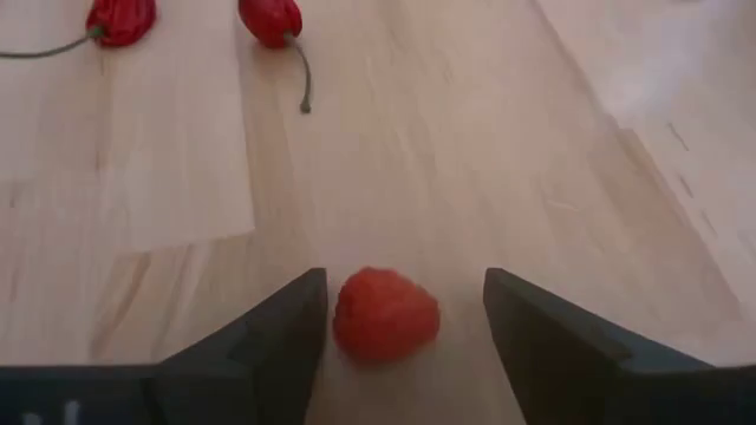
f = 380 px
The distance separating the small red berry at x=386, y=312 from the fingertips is 1.5 cm.
